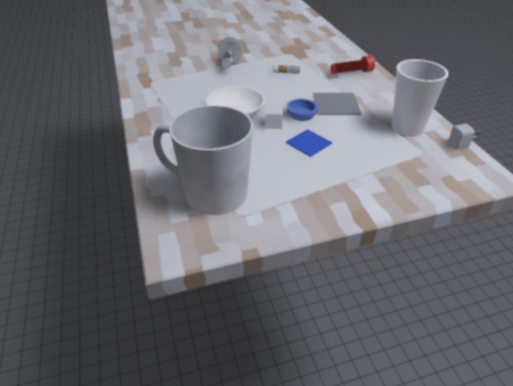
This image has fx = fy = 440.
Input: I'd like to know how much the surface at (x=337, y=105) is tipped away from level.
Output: 0°.
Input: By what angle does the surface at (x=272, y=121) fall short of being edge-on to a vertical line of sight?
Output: 0°.
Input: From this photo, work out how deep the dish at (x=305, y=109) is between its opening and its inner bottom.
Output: 1.3 cm.
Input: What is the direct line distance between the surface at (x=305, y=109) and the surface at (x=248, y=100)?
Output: 9.7 cm.
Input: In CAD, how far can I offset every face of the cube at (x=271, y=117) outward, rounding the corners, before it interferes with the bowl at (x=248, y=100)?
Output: 0.7 cm.
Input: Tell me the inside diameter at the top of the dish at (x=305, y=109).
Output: 4.2 cm.
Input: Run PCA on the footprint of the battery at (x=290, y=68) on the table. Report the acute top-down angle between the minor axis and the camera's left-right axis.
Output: 84°.
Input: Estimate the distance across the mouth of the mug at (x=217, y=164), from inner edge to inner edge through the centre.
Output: 9.0 cm.
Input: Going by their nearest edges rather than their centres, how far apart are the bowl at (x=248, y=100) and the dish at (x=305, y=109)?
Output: 3.6 cm.
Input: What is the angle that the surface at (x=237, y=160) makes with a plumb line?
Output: 5°.
